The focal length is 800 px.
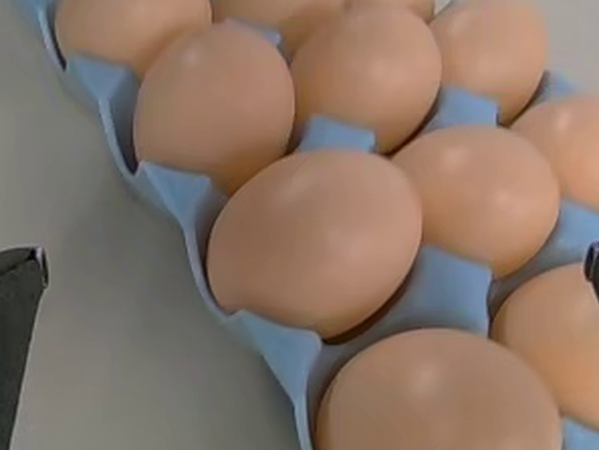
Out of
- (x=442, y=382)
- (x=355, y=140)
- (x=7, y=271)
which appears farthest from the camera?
(x=355, y=140)

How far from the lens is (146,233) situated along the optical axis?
22.4cm

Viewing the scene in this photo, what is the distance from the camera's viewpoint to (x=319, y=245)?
0.172 m

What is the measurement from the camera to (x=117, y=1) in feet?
0.728

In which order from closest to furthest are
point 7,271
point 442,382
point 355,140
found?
point 7,271 → point 442,382 → point 355,140

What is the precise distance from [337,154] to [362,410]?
0.196 feet

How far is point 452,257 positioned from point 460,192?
0.019m

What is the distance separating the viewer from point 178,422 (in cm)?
18.2

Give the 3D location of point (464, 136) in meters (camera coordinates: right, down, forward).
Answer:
(0.044, -0.024, 0.216)

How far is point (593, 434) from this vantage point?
177 mm

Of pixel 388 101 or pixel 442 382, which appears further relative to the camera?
pixel 388 101

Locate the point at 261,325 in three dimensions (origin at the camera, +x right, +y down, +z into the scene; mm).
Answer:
(-8, 22, 173)

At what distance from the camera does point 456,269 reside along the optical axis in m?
0.195

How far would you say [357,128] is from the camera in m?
0.222

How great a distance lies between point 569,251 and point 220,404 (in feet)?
0.323

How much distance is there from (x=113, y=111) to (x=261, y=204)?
0.201ft

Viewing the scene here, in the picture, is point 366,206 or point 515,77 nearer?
point 366,206

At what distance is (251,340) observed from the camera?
175mm

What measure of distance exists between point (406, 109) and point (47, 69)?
0.124m

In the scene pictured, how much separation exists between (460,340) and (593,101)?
11.0 cm

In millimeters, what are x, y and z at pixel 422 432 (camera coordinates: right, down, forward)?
(24, 40, 155)

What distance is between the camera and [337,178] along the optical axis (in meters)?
0.180
